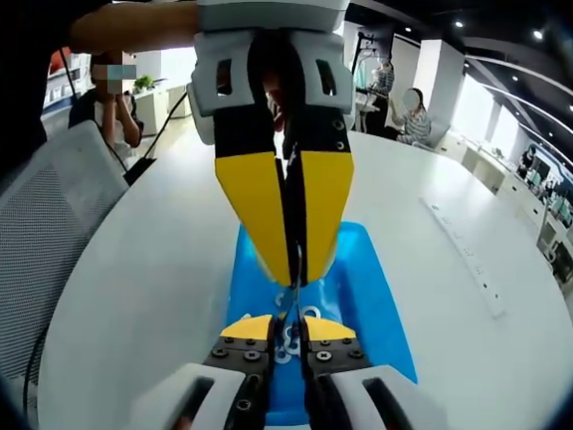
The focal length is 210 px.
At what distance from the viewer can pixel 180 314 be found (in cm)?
15.8

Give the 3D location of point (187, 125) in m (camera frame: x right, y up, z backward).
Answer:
(-1.652, 1.499, -3.011)

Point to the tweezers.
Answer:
(297,296)

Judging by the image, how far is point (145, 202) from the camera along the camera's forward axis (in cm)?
27.4

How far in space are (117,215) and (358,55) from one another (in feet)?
6.767

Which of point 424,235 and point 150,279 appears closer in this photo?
point 150,279

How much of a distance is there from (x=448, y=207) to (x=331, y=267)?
0.363 m

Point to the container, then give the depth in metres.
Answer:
(369,317), 0.156 metres

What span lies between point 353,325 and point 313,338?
0.106m

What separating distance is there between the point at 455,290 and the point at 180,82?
15.441 ft

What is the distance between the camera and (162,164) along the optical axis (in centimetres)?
37.3

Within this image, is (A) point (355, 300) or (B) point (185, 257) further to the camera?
(B) point (185, 257)

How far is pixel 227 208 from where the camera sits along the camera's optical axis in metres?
0.284

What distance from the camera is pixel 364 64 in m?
1.399

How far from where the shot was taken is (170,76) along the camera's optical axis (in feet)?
10.326

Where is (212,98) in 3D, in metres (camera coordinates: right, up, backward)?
(-0.030, 0.048, -0.073)

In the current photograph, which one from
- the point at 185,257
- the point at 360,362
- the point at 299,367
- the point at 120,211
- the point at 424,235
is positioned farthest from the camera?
the point at 424,235

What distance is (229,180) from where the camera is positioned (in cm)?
6.8

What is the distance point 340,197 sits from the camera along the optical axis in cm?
7.4
